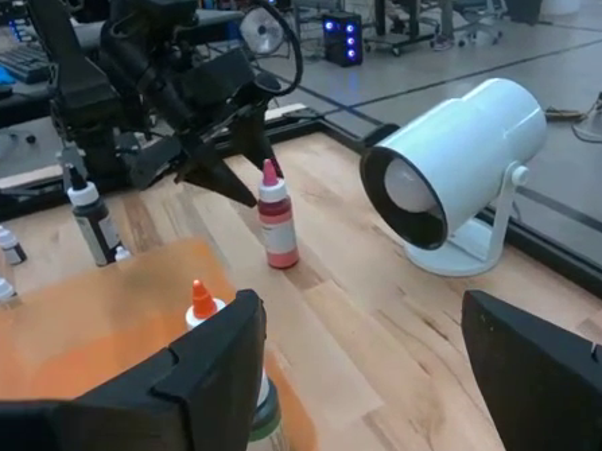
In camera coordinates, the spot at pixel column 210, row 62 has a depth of 37.8 centimeters.
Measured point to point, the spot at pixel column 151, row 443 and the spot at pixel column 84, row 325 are 41.3 centimeters apart.
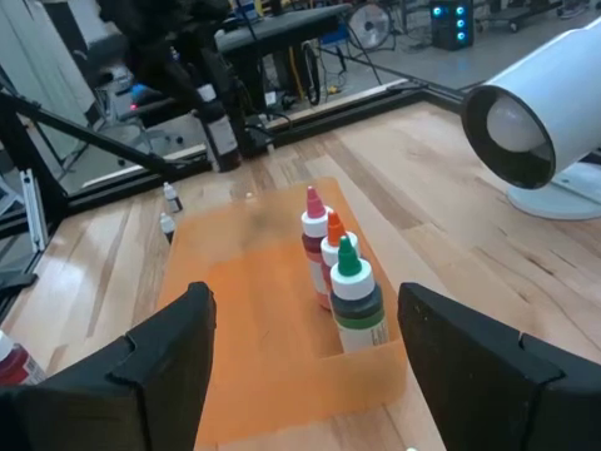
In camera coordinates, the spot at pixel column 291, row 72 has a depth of 203.0 centimeters.
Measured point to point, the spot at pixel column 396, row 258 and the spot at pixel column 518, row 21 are 500.0 centimeters apart.
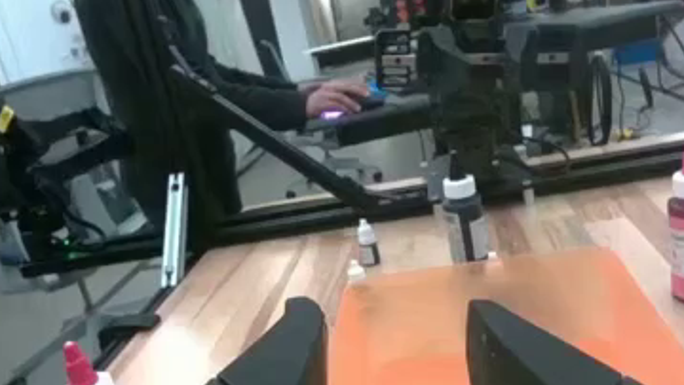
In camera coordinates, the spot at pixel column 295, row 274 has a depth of 67.4 centimeters.
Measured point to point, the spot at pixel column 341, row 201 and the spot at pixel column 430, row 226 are 14.8 centimeters apart.
